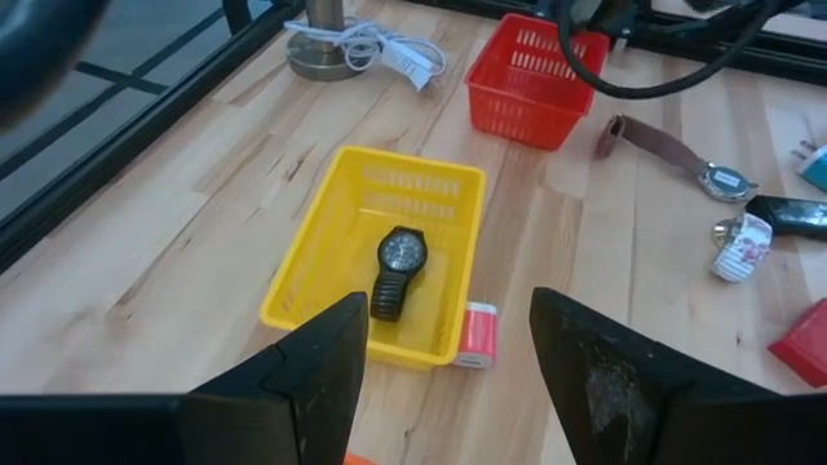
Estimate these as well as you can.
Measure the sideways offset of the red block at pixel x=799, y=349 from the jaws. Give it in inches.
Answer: Right: 10 in.
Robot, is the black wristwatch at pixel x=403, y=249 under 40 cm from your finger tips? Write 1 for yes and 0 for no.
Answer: 1
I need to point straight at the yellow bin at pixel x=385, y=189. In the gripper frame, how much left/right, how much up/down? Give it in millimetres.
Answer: Left: 36 mm; down: 23 mm.
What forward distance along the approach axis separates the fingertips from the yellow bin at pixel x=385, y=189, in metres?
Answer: About 0.23 m.
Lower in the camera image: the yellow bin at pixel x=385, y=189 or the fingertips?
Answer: The fingertips.
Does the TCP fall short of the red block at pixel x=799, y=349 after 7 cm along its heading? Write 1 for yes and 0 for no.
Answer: 1
